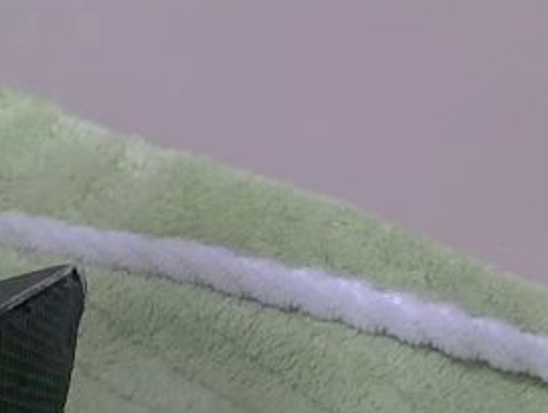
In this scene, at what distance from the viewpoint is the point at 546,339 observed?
16.1 cm

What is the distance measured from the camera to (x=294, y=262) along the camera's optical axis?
0.180 metres

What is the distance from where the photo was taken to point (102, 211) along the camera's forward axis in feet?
0.640

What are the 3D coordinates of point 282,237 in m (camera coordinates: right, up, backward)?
(0.002, -0.007, -0.187)

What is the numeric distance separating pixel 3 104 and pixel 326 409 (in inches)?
5.26

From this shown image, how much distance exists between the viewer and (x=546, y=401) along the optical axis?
153 mm

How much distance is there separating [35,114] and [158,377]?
9.9 cm

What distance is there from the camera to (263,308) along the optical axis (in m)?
0.171

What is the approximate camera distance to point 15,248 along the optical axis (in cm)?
18.6

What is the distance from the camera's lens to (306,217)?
19.2 cm

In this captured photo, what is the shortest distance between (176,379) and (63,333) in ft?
0.208

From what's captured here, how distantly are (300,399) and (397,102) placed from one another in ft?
0.368

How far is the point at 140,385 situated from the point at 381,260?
61 mm

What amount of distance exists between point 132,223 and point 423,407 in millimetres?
82

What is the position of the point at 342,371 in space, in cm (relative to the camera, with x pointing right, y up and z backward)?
(1.4, -3.3, -15.9)

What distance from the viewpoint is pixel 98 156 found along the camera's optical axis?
212 mm

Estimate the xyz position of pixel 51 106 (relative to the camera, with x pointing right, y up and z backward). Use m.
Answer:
(-0.062, 0.028, -0.223)

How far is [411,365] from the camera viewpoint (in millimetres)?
160
